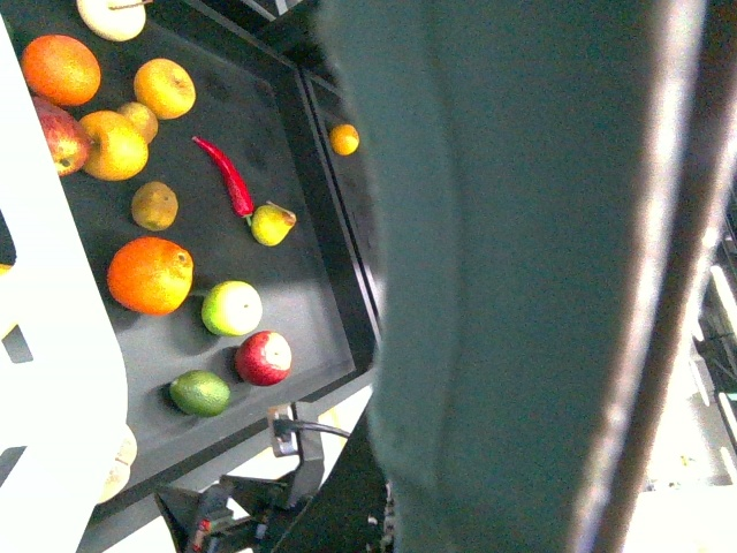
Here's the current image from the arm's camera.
How far is the spot at pixel (x=559, y=267) from where the picture was taken? No need to be exact. Reply in plain English.
=> 8 cm, roughly.
Tell me the distance between the camera and the spot at pixel (x=651, y=114). No need to be exact. Reply in plain English.
=> The depth is 7 cm.
Compute the depth of the spot at pixel (x=133, y=498) in camera coordinates. No need to be exact. Reply in plain English.
=> Looks like 44 cm.
Ranking the spot at pixel (x=551, y=419) and the spot at pixel (x=122, y=183) by distance from the camera, which comes out farther? Reply in plain English.
=> Farther: the spot at pixel (x=122, y=183)
